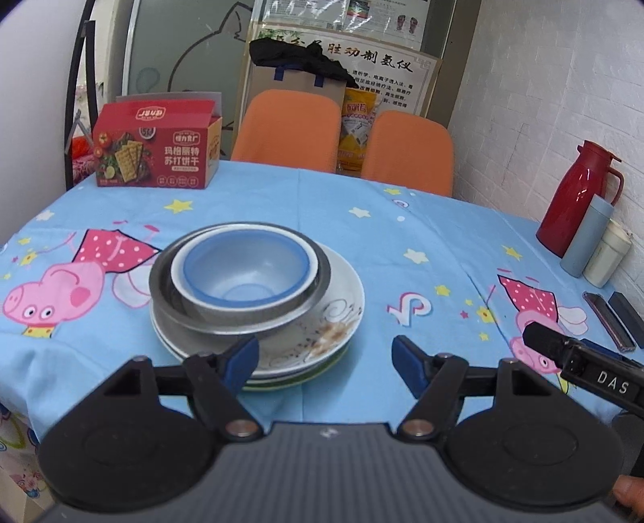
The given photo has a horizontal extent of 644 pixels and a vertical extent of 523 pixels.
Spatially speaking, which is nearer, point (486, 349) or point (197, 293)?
point (197, 293)

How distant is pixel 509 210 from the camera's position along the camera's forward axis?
898 mm

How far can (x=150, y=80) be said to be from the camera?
1.143 m

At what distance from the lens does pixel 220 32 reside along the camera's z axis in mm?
1055

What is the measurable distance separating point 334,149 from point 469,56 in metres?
0.975

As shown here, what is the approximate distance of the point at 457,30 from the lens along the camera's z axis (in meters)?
1.047

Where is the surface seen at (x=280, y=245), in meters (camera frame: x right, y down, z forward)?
(-0.045, -0.020, 0.258)

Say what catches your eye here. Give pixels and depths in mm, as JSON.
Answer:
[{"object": "blue-rimmed bowl", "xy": [246, 274], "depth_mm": 264}, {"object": "metal bowl", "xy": [189, 318], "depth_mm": 172}, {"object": "blue cartoon tablecloth", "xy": [423, 241], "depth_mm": 451}, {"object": "green plate", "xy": [290, 382], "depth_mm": 195}, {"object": "red cracker box", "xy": [157, 149], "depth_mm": 399}, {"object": "white patterned plate", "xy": [342, 310], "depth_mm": 240}]

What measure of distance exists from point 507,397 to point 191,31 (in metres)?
1.727

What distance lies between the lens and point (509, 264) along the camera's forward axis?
45.9cm

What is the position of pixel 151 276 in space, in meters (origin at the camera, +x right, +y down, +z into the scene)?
(-0.136, 0.007, 0.197)

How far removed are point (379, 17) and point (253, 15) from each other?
0.595 m

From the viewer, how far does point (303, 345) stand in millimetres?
219

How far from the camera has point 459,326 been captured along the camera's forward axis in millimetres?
309

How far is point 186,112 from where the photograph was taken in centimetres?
39.3

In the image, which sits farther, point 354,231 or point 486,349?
point 354,231

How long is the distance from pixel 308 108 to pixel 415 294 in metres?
0.830

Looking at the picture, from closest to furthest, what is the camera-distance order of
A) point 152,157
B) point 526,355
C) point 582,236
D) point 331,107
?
1. point 526,355
2. point 152,157
3. point 582,236
4. point 331,107
